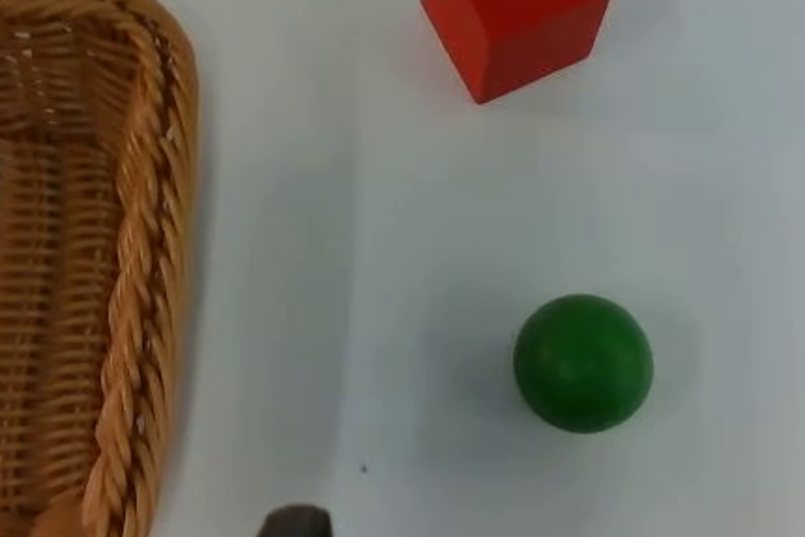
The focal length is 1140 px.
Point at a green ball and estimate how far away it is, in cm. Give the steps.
Location: (581, 356)
Endpoints: (552, 301), (614, 425)
Span in pixels = sqrt((614 - 552)**2 + (425 - 301)**2) = 139 px
Physical span ~ 4.3 cm
Distance = focal length * physical span / span in pixels = 1140 * 4.3 / 139 = 35.3 cm
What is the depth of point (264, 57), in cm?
42.6
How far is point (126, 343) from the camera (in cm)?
32.4
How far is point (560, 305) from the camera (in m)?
0.362
